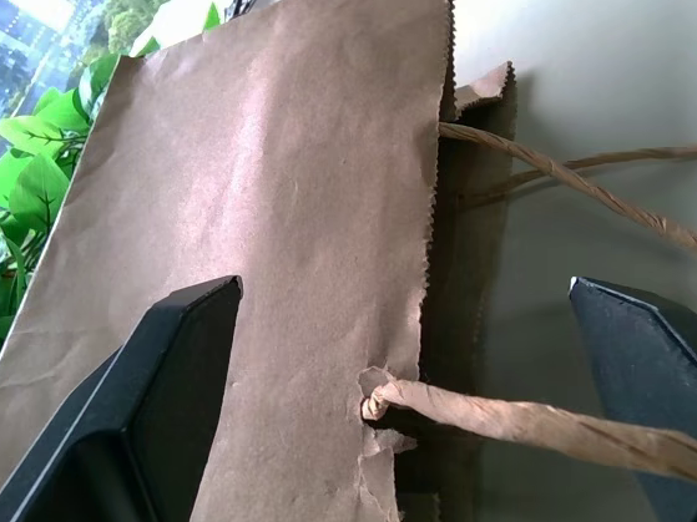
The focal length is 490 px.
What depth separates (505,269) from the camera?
0.127 metres

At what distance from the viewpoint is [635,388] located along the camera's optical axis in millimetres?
77

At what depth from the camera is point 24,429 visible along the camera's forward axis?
16.6 cm

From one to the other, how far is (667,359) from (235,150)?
14.0 centimetres

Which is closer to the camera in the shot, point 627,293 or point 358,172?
point 627,293

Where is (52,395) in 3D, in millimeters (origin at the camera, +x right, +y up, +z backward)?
(-97, -44, -164)

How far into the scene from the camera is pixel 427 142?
0.414 ft

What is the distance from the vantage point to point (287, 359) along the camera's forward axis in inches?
4.83

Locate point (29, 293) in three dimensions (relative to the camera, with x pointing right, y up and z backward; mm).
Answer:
(-126, -13, -199)

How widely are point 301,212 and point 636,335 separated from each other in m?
0.090

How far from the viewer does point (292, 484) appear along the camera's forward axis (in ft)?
0.354

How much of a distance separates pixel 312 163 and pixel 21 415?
0.428ft

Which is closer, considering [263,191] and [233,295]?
[233,295]

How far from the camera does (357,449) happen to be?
0.102 metres

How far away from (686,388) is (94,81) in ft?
1.377

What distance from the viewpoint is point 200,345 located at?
7.9 centimetres

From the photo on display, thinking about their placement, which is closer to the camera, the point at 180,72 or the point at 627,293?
the point at 627,293
